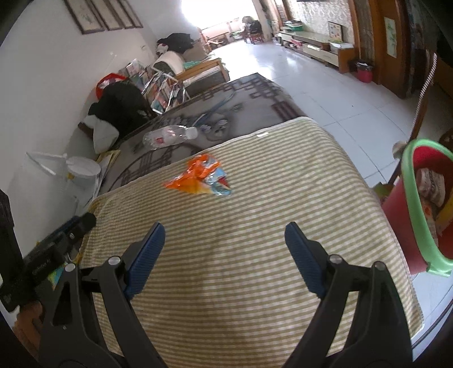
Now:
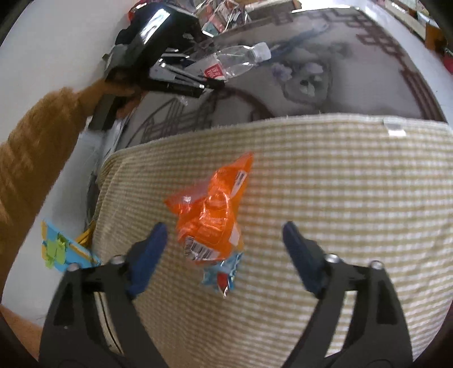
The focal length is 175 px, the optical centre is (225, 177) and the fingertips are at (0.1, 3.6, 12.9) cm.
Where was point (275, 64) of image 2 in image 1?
[202, 126]
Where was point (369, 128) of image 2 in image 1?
[249, 139]
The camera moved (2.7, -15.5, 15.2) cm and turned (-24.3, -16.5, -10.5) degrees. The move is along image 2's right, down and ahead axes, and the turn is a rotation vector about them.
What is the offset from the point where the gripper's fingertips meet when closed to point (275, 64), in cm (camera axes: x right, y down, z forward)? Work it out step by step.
Same point in image 1: (202, 126)
Lens distortion: too large to triangulate
Depth by eye ≈ 22.3 cm
Right of the camera ≈ 7.8 cm
Down from the camera ≈ -17.5 cm
From the fingertips = (right, down, depth) - fingertips = (7.8, -17.5, 22.3) - (0.1, 3.6, 12.9) = (7.7, -21.1, 9.4) cm
Would the fingertips close on that exact spot? no
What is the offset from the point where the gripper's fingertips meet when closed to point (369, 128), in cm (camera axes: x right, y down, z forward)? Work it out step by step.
Same point in image 1: (249, 139)
Lens distortion: too large to triangulate
Depth by eye ≈ 12.7 cm
Right of the camera ≈ 14.8 cm
Down from the camera ≈ -4.9 cm
From the fingertips = (right, down, depth) - fingertips = (14.8, -4.9, 12.7) - (0.1, 3.6, 12.9) = (14.7, -8.5, -0.2) cm
Would the fingertips close on that exact spot? no
